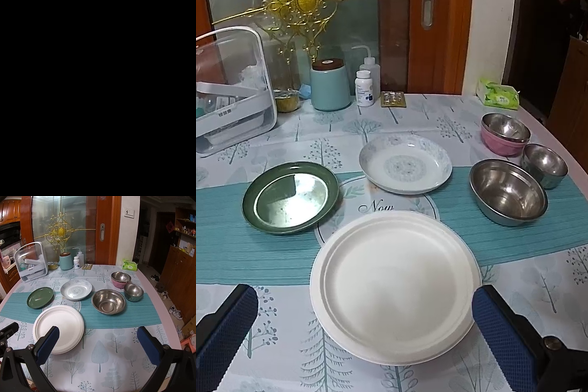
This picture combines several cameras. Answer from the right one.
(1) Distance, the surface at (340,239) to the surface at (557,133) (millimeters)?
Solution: 2328 millimeters.
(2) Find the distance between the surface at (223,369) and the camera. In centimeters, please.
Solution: 6.1 centimeters.
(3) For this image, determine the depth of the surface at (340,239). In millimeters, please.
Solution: 360 millimeters.
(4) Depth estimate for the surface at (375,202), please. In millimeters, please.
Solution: 439 millimeters.
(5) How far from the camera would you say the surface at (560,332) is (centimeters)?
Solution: 27.7 centimeters.
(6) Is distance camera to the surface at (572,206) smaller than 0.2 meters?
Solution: No.
